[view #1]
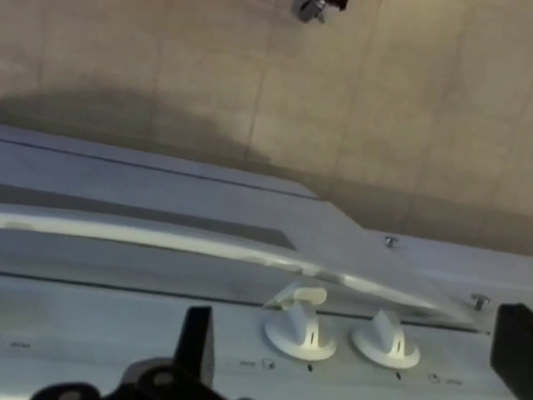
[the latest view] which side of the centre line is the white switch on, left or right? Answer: right
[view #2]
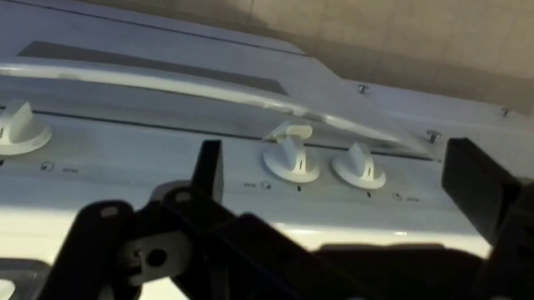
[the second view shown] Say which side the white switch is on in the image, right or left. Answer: right
